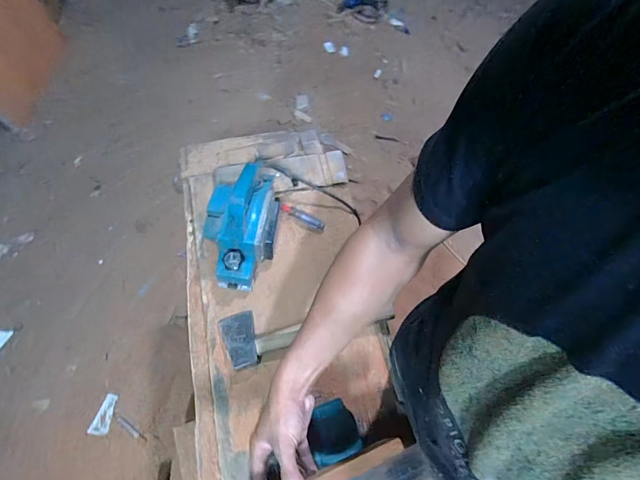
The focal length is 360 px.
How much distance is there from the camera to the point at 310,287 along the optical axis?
0.80m

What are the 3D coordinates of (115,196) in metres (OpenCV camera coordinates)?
(-1.071, -0.228, 1.842)

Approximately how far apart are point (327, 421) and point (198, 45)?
8.358 ft

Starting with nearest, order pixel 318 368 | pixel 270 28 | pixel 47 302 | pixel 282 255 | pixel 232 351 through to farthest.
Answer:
pixel 318 368 < pixel 232 351 < pixel 282 255 < pixel 47 302 < pixel 270 28

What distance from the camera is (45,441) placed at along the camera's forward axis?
4.442 feet

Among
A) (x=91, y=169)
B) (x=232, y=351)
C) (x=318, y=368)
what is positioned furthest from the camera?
(x=91, y=169)

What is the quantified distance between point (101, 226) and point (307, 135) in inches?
51.46

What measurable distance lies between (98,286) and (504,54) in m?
1.89

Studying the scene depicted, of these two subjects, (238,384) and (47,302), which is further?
(47,302)

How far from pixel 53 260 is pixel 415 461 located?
1837mm

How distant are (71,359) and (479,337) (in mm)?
1822

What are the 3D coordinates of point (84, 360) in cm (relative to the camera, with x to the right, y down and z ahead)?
(-104.8, 53.2, 156.0)

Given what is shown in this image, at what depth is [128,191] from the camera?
6.077ft

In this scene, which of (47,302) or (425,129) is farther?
(425,129)

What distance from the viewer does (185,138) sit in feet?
6.43

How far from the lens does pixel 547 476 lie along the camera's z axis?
0.951ft

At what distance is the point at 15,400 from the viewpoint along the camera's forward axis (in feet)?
4.63

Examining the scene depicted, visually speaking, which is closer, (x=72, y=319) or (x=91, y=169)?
(x=72, y=319)

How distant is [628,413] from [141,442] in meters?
1.61

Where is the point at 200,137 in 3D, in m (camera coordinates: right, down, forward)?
(-0.666, -0.566, 1.978)

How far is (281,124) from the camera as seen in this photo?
2.00 m

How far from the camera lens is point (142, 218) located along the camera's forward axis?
1.78m

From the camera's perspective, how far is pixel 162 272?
5.767 feet
